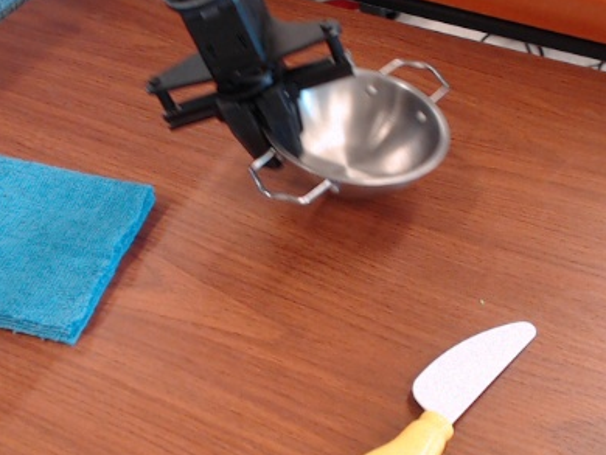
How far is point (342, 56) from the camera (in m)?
0.462
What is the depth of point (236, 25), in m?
0.437
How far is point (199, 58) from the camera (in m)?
0.473
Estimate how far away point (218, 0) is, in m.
0.419
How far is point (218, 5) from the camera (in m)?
0.429
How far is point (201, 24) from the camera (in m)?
0.436
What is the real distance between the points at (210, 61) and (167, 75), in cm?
3.3
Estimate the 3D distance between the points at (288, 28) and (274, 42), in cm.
1.1
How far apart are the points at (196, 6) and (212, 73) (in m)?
0.046
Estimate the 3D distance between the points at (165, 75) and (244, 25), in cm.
5.9
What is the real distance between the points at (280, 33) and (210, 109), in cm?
5.3
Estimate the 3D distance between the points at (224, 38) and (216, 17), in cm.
1.1
